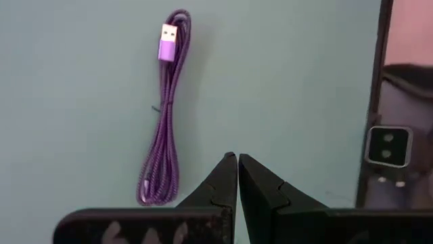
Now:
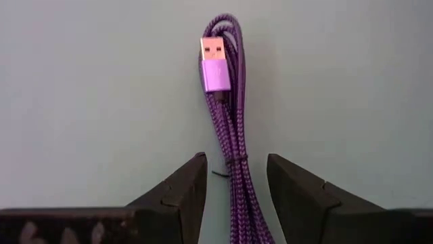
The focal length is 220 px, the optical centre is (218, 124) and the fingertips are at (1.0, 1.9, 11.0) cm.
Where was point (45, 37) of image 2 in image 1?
out of view
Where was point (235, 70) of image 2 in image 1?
[181, 52]
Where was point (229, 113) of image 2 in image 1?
[169, 75]
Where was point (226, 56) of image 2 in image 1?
[177, 39]
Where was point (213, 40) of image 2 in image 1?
[170, 27]
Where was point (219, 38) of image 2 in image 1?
[175, 27]
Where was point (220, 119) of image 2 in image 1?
[163, 77]
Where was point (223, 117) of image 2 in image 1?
[165, 76]
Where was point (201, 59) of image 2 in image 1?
[160, 37]
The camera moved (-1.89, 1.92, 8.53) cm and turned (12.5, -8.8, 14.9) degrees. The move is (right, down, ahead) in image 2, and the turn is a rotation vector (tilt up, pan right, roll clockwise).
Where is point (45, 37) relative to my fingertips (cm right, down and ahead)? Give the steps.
In image 1: out of view, so can't triangulate
Depth by eye ≈ 12.7 cm
Right of the camera = (x − centre x) × depth ÷ focal length = (45 − 218) × 12.7 ÷ 220 = -10.0 cm
Down from the camera = (y − centre y) × depth ÷ focal length = (37 − 124) × 12.7 ÷ 220 = -5.0 cm
From the fingertips = (right, down, depth) − fingertips = (-10.0, -5.0, 12.7) − (1.0, 1.9, 11.0) = (-11.0, -6.9, 1.7) cm
Between the fingers? no
